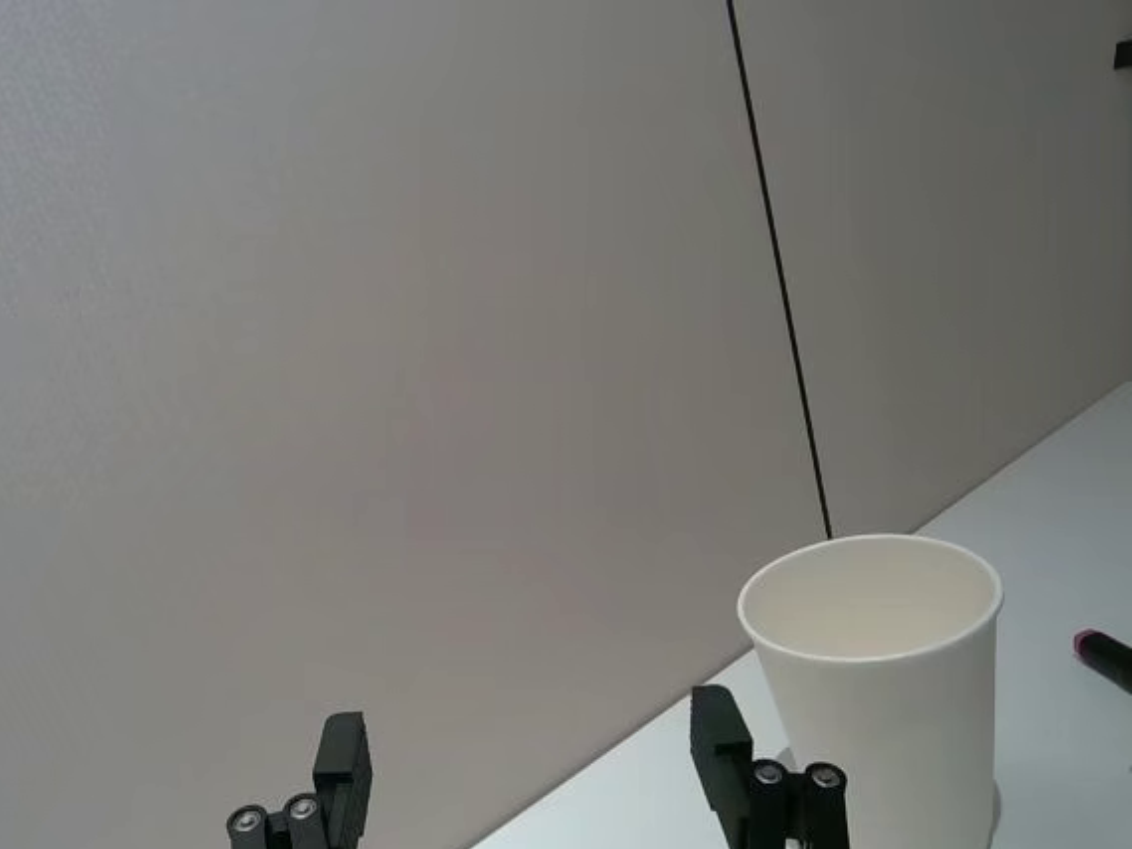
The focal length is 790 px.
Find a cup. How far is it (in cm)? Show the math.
Pixel: (874, 696)
Edge pixels: (776, 707), (993, 716)
Size in pixels = sqrt((993 - 776)**2 + (716 - 707)**2) = 217 px
Physical size ~ 7.4 cm
Distance = focal length * physical size / size in pixels = 790 * 7.4 / 217 = 26.9 cm
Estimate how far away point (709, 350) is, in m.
0.432
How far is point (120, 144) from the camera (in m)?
0.279
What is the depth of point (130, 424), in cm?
29.3
